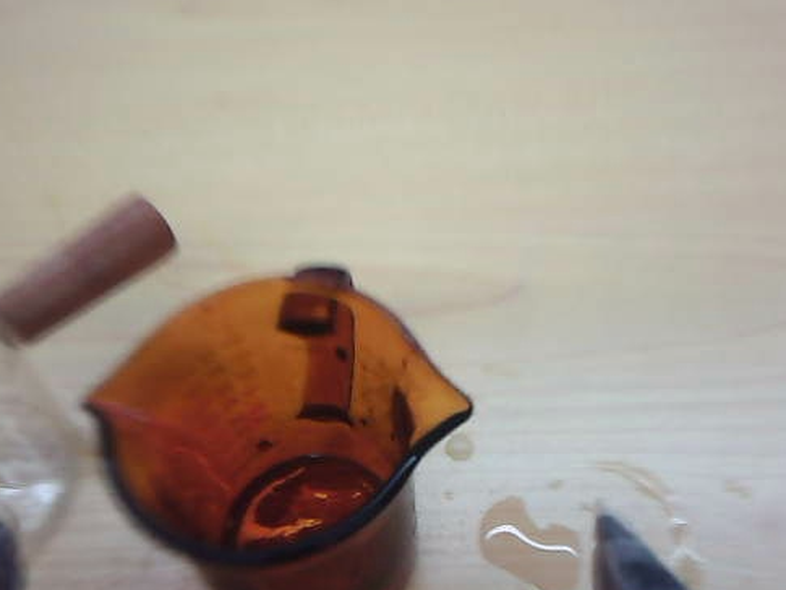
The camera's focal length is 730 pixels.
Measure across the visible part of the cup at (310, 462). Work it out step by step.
Physical size ≈ 7.5 cm
Edges: (167, 319), (408, 560)
Size in the image = √((408 - 167)² + (560 - 319)²) = 341 px
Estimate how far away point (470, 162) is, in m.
0.261
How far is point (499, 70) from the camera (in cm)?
29.8
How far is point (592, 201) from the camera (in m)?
0.243
